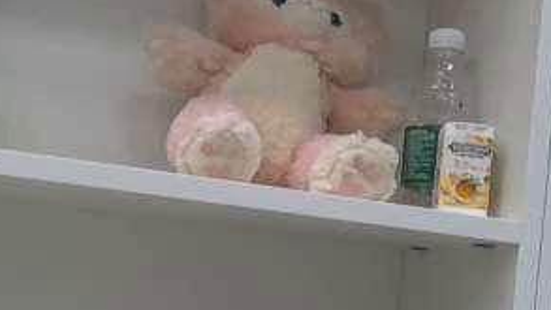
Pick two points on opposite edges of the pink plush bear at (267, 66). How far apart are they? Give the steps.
Real size ≈ 22.0 cm
Endpoints: (148, 50), (368, 80)
Size in the image = √((368 - 148)² + (80 - 50)²) = 222 px
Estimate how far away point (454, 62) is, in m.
0.671
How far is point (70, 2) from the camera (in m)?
0.754
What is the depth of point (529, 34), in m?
0.606
